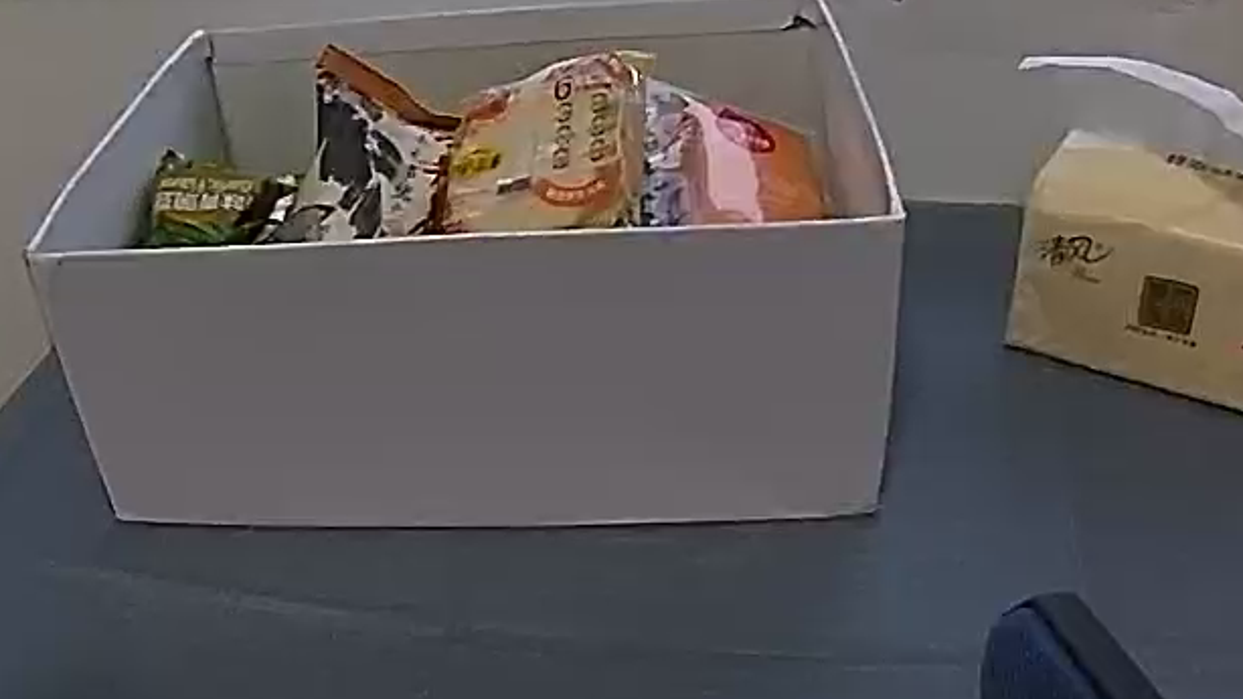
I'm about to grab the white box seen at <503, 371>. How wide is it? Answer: I'd estimate 11.1 in.
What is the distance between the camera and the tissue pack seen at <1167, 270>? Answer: Its depth is about 16.5 in.
